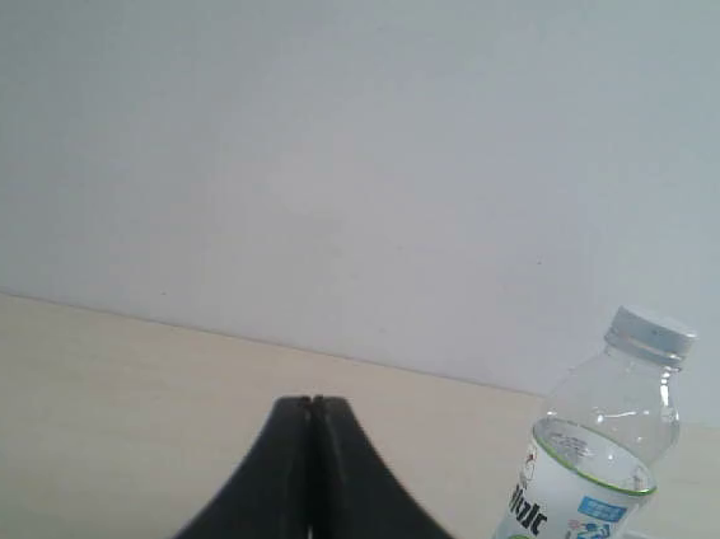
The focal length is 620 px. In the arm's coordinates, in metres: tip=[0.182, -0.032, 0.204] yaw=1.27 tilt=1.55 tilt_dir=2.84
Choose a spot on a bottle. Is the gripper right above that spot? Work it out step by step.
Bottle: pixel (580, 497)
Spot straight below the gripper: below the image
Error right in the image ≈ 0.180 m
Error up in the image ≈ 0.174 m
Image right, in the arm's axes = (cos(yaw), sin(yaw)) = (cos(1.27), sin(1.27)) = (0.296, 0.955)
Image up, in the arm's axes = (-sin(yaw), cos(yaw)) = (-0.955, 0.296)
Move = error right · image right + error up · image up = 0.180 · (0.296, 0.955) + 0.174 · (-0.955, 0.296) = (-0.113, 0.223) m
New position = tip + move = (0.182, -0.032) + (-0.113, 0.223) = (0.069, 0.191) m
Distance to move = √((-0.113)² + 0.223²) = 0.250 m
Lined up (within 0.02 m)? 0.250 ≥ 0.02, so no
